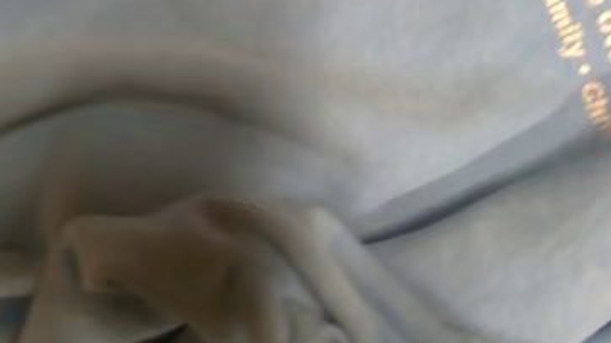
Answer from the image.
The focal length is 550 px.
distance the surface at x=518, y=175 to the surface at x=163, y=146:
87 mm
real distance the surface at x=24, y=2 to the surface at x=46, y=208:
51 mm
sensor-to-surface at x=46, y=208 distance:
132 mm
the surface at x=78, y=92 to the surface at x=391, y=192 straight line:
82 mm
